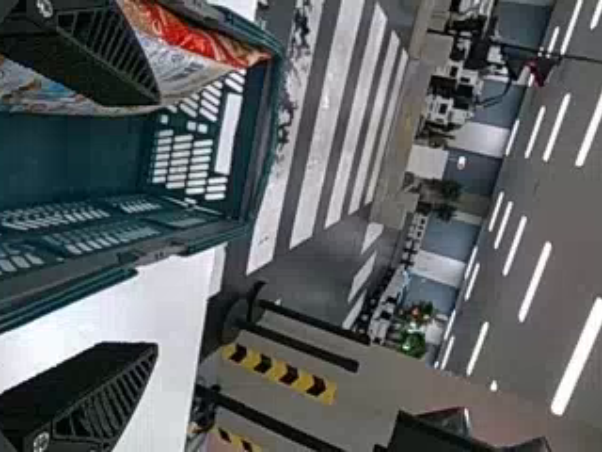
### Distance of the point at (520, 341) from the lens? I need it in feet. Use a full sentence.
The distance from the camera to the point at (520, 341) is 19.0ft.

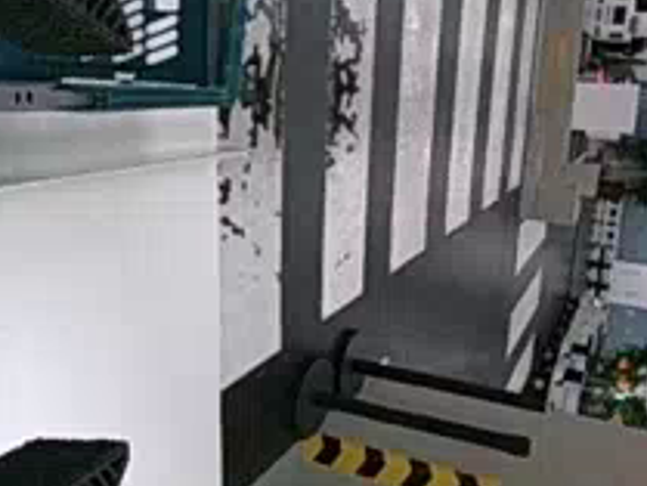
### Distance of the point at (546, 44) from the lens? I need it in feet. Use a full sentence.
The distance from the camera to the point at (546, 44) is 21.0ft.

